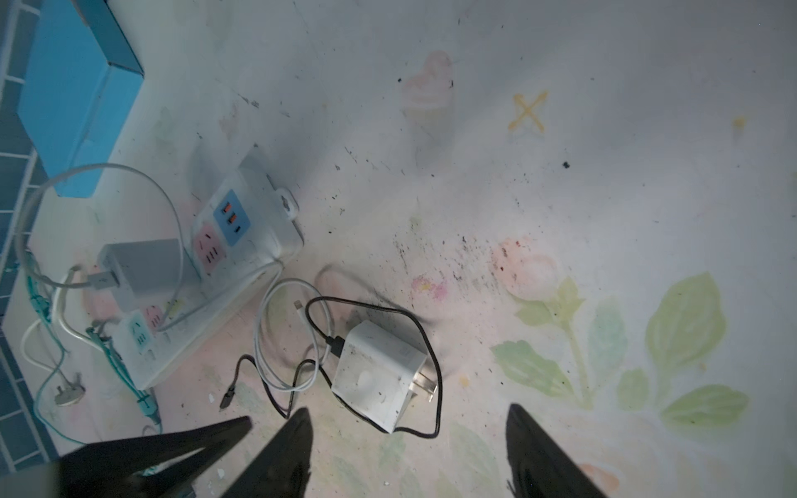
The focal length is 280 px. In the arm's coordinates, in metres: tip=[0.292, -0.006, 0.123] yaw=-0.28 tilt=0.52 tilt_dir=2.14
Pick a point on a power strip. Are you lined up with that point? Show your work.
Power strip: pixel (242, 240)
Where the gripper would land: (468, 314)
Error right in the picture ≈ -0.184 m
Error up in the picture ≈ 0.045 m
Picture right, in the arm's axes = (cos(yaw), sin(yaw)) = (cos(-0.28), sin(-0.28)) = (0.961, -0.276)
Picture up, in the arm's axes = (-sin(yaw), cos(yaw)) = (0.276, 0.961)
Move = error right × picture right + error up × picture up = -0.184 × (0.961, -0.276) + 0.045 × (0.276, 0.961) = (-0.164, 0.094) m
Target = tip + move = (0.292, -0.006) + (-0.164, 0.094) = (0.128, 0.088) m
Length of the move = √((-0.164)² + 0.094²) = 0.189 m
Lined up (within 0.02 m)? 0.189 ≥ 0.02, so no
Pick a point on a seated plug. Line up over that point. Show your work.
Seated plug: pixel (143, 269)
Where the gripper would land: (468, 314)
Error right in the picture ≈ -0.253 m
Error up in the picture ≈ 0.023 m
Picture right, in the arm's axes = (cos(yaw), sin(yaw)) = (cos(-0.28), sin(-0.28)) = (0.961, -0.276)
Picture up, in the arm's axes = (-sin(yaw), cos(yaw)) = (0.276, 0.961)
Move = error right × picture right + error up × picture up = -0.253 × (0.961, -0.276) + 0.023 × (0.276, 0.961) = (-0.237, 0.092) m
Target = tip + move = (0.292, -0.006) + (-0.237, 0.092) = (0.055, 0.086) m
Length of the move = √((-0.237)² + 0.092²) = 0.254 m
Lined up before moving (within 0.02 m)? 0.254 ≥ 0.02, so no
